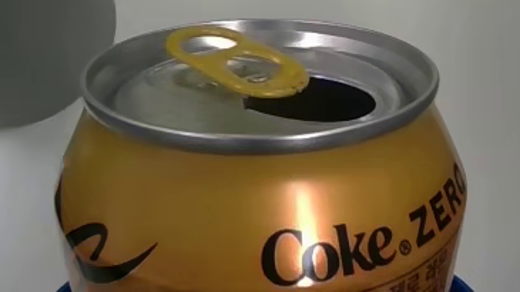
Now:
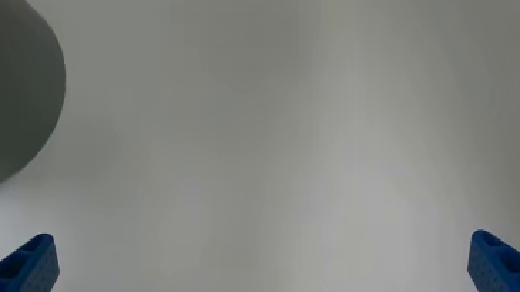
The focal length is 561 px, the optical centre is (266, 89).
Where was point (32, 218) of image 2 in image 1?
[16, 188]
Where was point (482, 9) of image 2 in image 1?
[519, 174]
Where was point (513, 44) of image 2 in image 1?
out of view
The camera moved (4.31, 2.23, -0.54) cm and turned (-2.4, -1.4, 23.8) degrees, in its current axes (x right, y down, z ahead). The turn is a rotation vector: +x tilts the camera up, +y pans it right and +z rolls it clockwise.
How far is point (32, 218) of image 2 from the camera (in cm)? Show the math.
Same point in image 1: (16, 188)
Lens distortion: small
Corrected for the turn = (16, 188) rotated by (2.4, 1.4, -23.8) degrees = (89, 251)
Parallax in x = 89 - 32 = 57 px
Pixels from centre = 89 - 266 = -177 px
Depth = (focal length × move right - pixels from centre × move ahead) / parallax = (561 × 4.31 - (-177) × (-0.54)) / 57 = (2417.91 - 95.58) / 57 = 2322.33 / 57 = 40.7 cm
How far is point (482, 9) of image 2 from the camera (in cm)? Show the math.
Same point in image 1: (519, 174)
Lens distortion: small
Corrected for the turn = (519, 174) rotated by (2.4, 1.4, -23.8) degrees = (543, 39)
Parallax in x = 543 - 482 = 61 px
Pixels from centre = 543 - 266 = 277 px
Depth = (focal length × move right - pixels from centre × move ahead) / parallax = (561 × 4.31 - 277 × (-0.54)) / 61 = (2417.91 - (-149.58)) / 61 = 2567.49 / 61 = 42.1 cm
